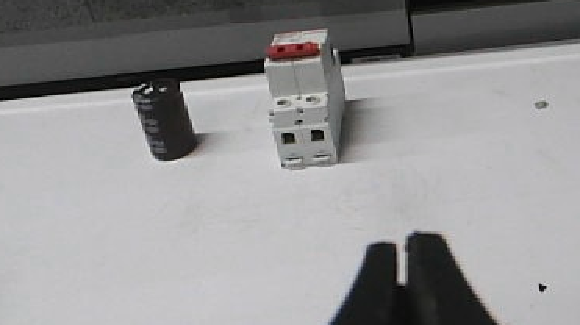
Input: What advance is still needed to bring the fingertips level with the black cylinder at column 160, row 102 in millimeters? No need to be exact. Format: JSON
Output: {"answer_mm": 342}
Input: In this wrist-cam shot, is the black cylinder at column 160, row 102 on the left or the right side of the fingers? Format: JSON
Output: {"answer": "left"}
